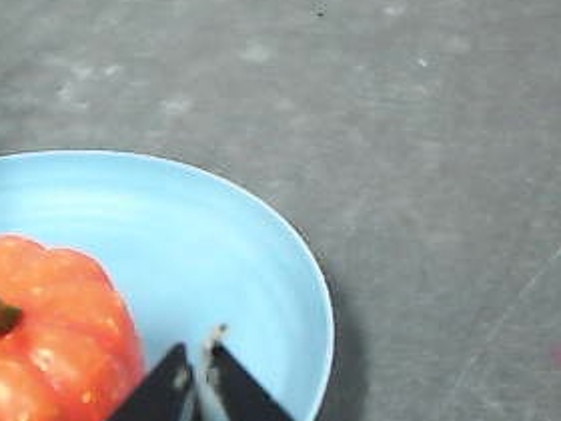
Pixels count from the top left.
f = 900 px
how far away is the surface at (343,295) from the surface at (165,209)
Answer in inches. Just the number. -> 2.9
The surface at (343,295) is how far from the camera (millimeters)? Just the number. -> 319
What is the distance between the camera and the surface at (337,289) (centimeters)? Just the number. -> 32.1
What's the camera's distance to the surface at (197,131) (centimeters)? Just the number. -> 40.8
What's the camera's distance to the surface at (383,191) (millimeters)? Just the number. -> 367
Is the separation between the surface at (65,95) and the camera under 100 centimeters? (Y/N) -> Y.
